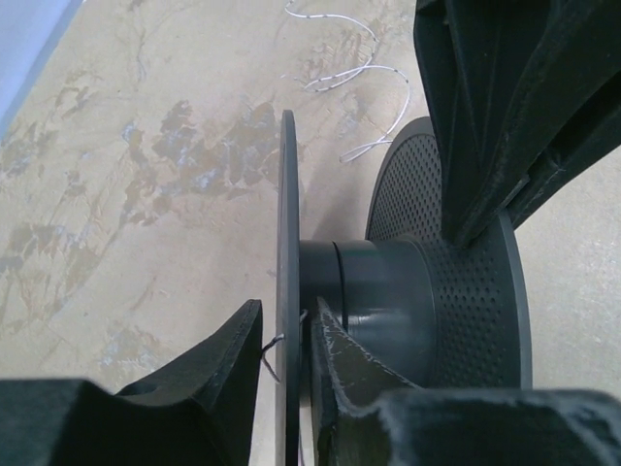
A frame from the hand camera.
the spot at pixel [494, 30] depth from viewpoint: 11 cm
closer to camera (the spot at pixel [41, 312] vs the spot at pixel [614, 375]): the spot at pixel [614, 375]
nearest to cam (the spot at pixel [547, 408]|the spot at pixel [604, 336]): the spot at pixel [547, 408]
distance between the spot at pixel [502, 30] and the spot at pixel [614, 375]: 27 cm
est. distance the spot at pixel [494, 30] to the spot at pixel [604, 336]: 26 cm
the spot at pixel [422, 338] depth (from camera): 17 cm
the spot at pixel [41, 312] to the spot at pixel [547, 408] dist: 42 cm
